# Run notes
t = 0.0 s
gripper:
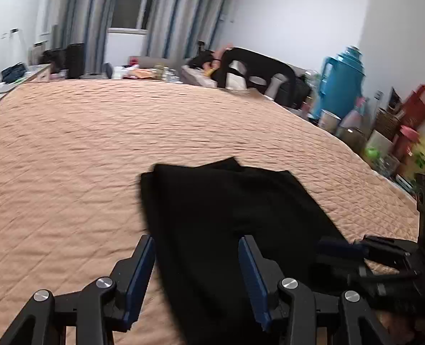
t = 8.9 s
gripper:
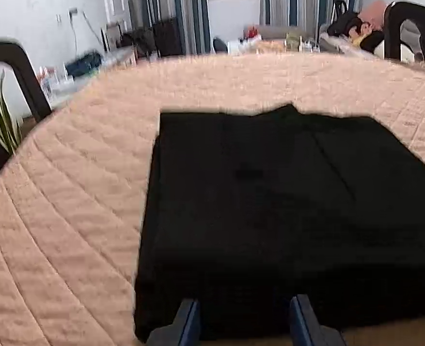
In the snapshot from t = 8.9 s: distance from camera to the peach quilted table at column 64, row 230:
20 cm
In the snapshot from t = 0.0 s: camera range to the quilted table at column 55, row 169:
22 cm
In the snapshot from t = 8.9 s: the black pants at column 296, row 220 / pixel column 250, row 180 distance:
5 cm
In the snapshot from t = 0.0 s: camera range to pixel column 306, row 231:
22 cm
